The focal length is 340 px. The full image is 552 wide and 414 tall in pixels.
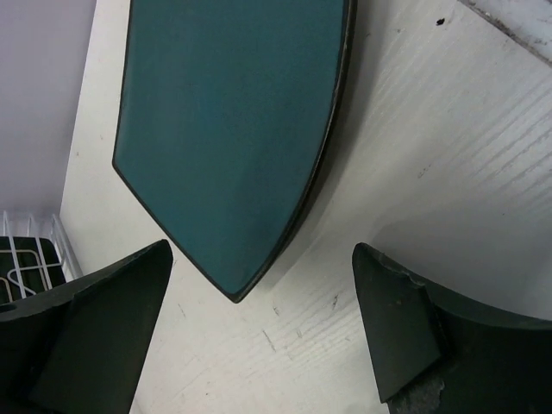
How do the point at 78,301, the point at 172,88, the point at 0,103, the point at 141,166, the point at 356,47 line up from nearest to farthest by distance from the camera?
1. the point at 78,301
2. the point at 356,47
3. the point at 172,88
4. the point at 141,166
5. the point at 0,103

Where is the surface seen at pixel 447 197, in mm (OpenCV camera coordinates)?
(64, -6, 126)

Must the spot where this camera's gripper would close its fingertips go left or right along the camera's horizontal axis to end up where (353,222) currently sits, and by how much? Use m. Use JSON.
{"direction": "right", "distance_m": 0.042}

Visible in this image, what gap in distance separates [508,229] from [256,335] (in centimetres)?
15.7

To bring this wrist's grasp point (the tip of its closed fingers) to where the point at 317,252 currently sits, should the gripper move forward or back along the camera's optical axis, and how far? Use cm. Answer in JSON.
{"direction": "forward", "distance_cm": 2.4}

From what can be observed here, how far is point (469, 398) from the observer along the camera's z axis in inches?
2.69

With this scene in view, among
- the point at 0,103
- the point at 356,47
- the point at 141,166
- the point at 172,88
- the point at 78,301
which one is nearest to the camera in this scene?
the point at 78,301

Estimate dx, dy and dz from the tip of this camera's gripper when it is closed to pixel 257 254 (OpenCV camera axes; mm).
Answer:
(-3, 5, 24)

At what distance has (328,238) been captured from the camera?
0.550 ft

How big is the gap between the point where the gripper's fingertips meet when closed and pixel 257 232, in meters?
0.024

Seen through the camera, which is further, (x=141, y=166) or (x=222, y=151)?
(x=141, y=166)

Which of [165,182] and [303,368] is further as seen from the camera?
[165,182]

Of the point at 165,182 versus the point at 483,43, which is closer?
the point at 483,43

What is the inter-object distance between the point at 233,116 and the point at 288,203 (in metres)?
0.060

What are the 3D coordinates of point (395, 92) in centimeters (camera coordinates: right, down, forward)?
(4.7, -4.8, 13.4)

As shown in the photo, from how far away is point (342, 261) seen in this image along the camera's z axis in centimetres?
16.4

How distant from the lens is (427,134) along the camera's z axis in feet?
0.420

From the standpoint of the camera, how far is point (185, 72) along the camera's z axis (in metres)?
0.204

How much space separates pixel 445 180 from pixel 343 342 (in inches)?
3.72

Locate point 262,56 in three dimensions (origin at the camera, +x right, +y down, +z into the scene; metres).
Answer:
(-0.006, -0.072, 0.157)

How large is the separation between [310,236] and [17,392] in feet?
0.432

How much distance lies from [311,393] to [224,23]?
0.207 metres

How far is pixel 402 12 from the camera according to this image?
0.128 m

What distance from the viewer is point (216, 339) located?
0.252 meters

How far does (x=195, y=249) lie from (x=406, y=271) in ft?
0.468

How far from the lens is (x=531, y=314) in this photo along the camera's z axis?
0.371 feet

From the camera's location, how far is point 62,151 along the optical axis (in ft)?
1.394
